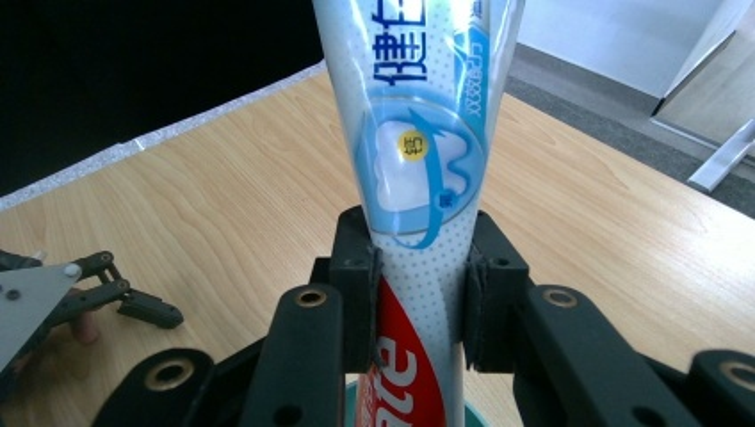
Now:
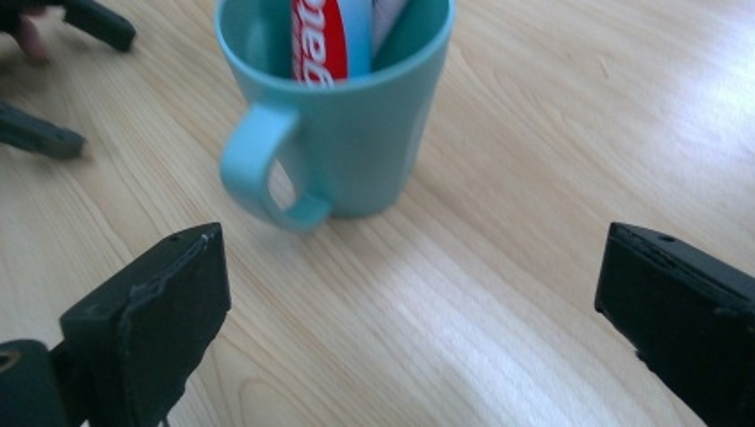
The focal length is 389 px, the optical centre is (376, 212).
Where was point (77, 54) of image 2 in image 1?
[123, 328]
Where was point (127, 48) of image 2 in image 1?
[172, 328]
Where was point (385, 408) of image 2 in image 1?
out of view
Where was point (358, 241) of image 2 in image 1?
out of view
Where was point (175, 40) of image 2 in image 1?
[218, 314]
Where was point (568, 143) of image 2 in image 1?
out of view
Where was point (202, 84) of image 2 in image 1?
hidden
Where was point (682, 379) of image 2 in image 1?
on the gripper
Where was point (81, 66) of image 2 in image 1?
[125, 344]
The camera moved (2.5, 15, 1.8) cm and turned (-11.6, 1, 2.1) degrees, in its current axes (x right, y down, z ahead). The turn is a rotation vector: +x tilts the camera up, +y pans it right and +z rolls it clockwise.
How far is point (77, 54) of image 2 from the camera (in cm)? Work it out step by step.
Match in image 1: (123, 328)
Lens distortion: small
With the camera's turn undone = (123, 328) rotated by (11.6, -1, -2.1) degrees = (127, 256)
Parallax in y = 256 − 54 = 202 px
Pixels from centre = 256 − 212 = 44 px
Depth = (focal length × move down − pixels from centre × move ahead) / parallax = (389 × 15 − 44 × 1.8) / 202 = (5835 − 79.2) / 202 = 5755.8 / 202 = 28.5 cm
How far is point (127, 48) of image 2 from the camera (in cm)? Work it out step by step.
Match in image 1: (172, 328)
Lens distortion: small
With the camera's turn undone = (172, 328) rotated by (11.6, -1, -2.1) degrees = (175, 254)
Parallax in y = 254 − 48 = 206 px
Pixels from centre = 254 − 212 = 42 px
Depth = (focal length × move down − pixels from centre × move ahead) / parallax = (389 × 15 − 42 × 1.8) / 206 = (5835 − 75.6) / 206 = 5759.4 / 206 = 28.0 cm
